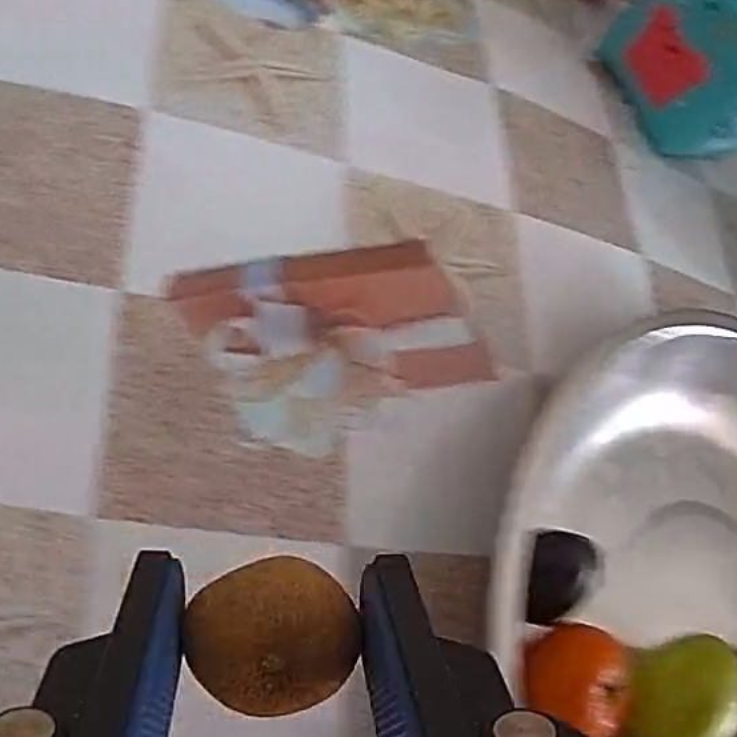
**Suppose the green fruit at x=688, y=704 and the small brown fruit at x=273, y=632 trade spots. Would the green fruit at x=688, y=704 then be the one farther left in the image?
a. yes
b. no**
a. yes

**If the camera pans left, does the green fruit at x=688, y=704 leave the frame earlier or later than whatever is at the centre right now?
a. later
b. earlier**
b. earlier

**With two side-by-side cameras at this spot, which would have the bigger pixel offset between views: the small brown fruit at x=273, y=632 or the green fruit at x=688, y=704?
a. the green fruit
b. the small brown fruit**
b. the small brown fruit

